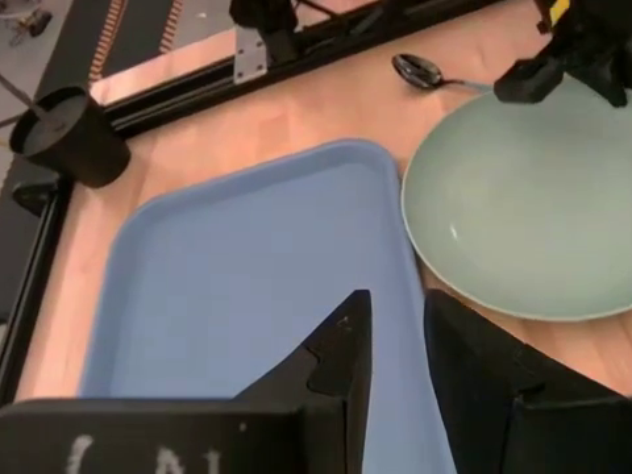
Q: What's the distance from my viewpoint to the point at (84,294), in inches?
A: 21.2 in
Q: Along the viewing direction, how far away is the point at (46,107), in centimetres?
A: 60.5 cm
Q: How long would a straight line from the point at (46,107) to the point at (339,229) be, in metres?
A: 0.447 m
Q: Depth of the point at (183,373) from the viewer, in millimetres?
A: 426 mm
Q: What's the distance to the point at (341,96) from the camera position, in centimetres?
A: 54.2 cm
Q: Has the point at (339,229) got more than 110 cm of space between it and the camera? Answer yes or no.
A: no
